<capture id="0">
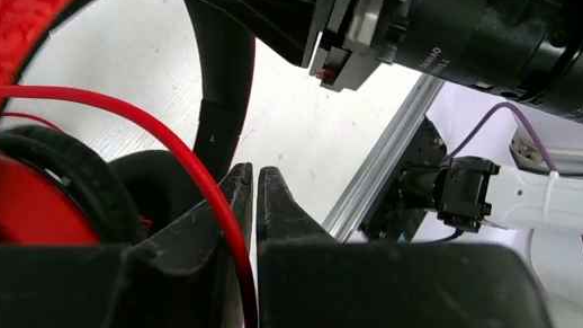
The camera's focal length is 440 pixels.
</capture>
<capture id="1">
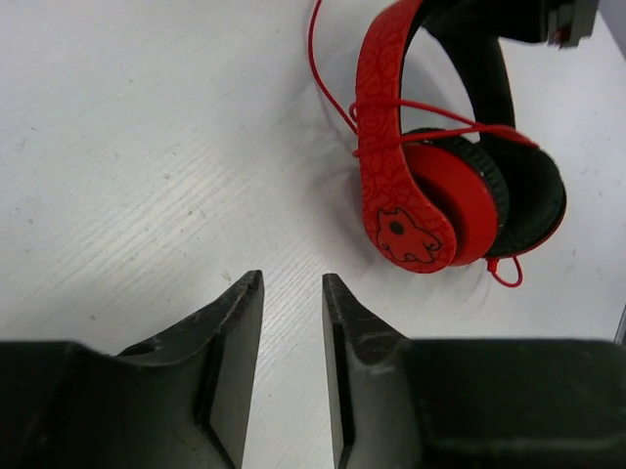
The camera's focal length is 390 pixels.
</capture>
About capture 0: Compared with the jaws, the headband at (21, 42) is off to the left.
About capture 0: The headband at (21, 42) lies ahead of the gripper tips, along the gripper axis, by 0.5 in.
